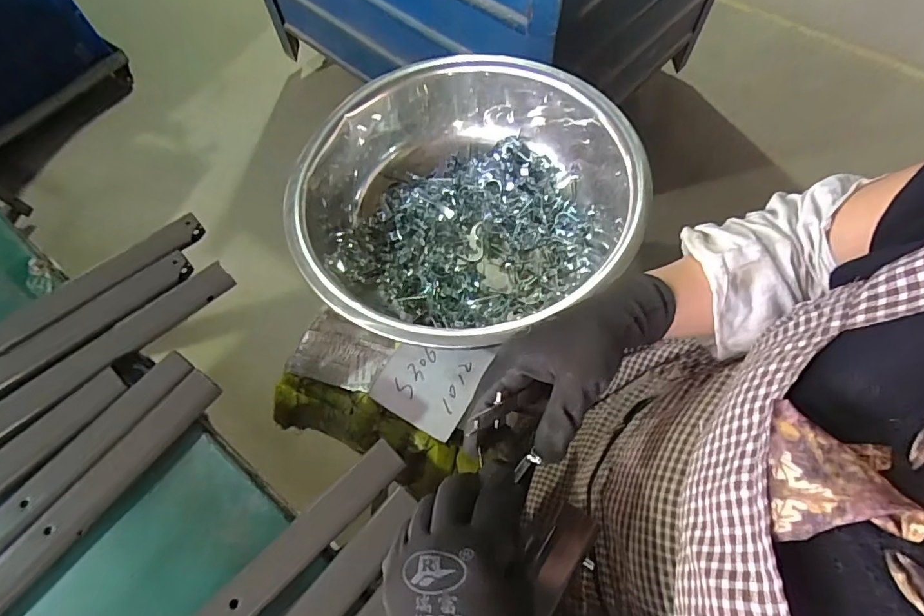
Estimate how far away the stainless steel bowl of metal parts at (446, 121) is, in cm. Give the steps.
Edge pixels: (283, 200), (651, 200)
Real size ≈ 43.0 cm
Apparent size = 651 - 283 = 368 px
Focal length ≈ 490 px
Distance from the camera = focal length × real size / apparent size = 490 × 43.0 / 368 = 57.3 cm
